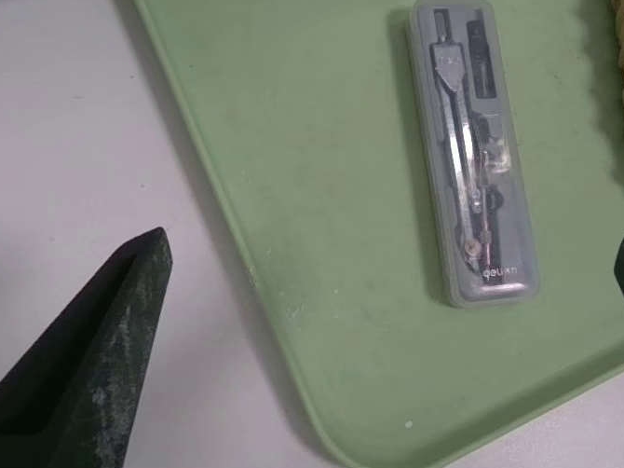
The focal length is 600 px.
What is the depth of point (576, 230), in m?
0.252
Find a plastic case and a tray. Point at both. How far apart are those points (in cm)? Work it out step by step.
Plastic case: pixel (483, 222), depth ~ 23.1 cm
Tray: pixel (273, 6), depth ~ 24.0 cm
Difference in the image plane ~ 12.0 cm
Depth difference = 24.0 - 23.1 = 0.9 cm
Distance = sqrt(difference in the image plane**2 + depth difference**2) = sqrt(12.0**2 + 0.9**2) = 12.0 cm
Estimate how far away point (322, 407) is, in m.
0.221
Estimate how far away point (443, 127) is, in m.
0.234
